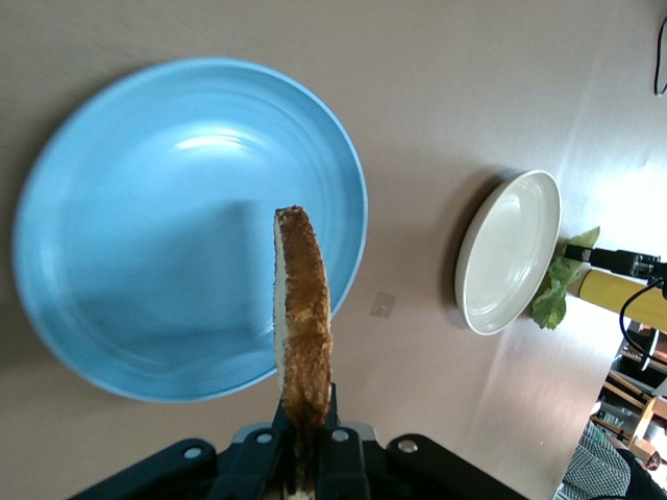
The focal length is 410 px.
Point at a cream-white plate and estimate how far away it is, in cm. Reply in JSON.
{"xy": [508, 245], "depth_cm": 48.1}
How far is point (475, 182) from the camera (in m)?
0.41
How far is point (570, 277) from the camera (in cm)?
59.8
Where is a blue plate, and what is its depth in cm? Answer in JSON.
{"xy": [151, 197], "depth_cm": 21.3}
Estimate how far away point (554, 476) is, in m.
1.12
